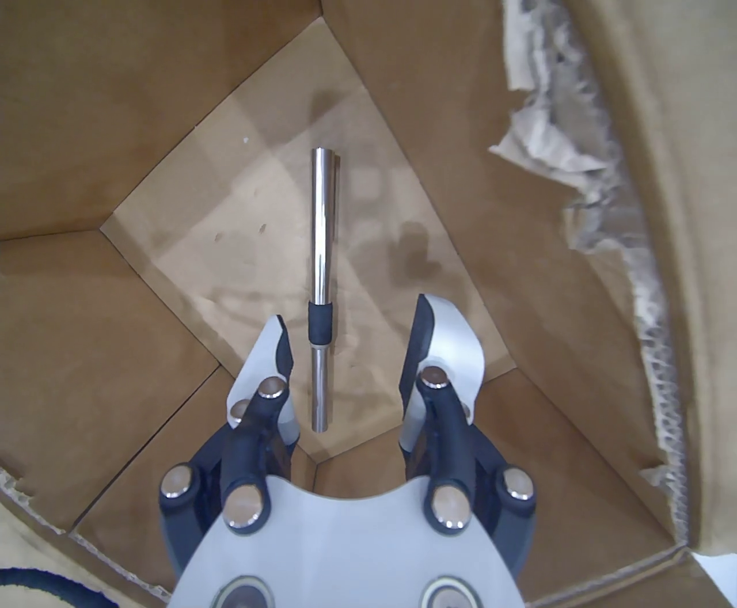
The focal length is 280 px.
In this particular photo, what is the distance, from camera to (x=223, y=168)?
188 millimetres

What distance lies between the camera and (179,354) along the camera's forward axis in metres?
0.218

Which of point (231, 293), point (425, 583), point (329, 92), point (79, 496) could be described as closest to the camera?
point (425, 583)

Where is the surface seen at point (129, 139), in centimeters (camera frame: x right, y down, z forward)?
(-12.6, -9.4, 14.3)

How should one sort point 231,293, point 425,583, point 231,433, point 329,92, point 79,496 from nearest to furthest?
point 425,583 → point 231,433 → point 79,496 → point 329,92 → point 231,293

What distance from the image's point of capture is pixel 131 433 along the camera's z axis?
0.162 meters

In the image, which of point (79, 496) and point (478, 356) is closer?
point (478, 356)

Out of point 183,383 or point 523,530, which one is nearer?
point 523,530

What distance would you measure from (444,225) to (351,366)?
14.0cm

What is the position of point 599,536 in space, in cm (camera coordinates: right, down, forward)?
(12.0, 11.3, 12.6)

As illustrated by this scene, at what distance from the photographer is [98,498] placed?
132 mm

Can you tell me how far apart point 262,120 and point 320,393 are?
0.693ft

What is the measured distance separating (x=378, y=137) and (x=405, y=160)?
0.024 metres

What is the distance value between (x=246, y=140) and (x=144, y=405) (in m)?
0.187

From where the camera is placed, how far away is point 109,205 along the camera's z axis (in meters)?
0.186

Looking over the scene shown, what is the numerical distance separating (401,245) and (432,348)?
4.99 inches

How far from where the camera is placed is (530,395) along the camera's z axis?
8.28 inches

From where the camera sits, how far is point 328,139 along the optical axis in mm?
181

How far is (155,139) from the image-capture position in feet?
0.523

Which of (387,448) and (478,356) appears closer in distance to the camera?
(478,356)

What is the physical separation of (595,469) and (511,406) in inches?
2.71

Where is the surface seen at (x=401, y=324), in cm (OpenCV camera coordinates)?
(3.5, 1.5, 23.0)

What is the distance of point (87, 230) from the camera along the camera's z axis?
19.6 cm
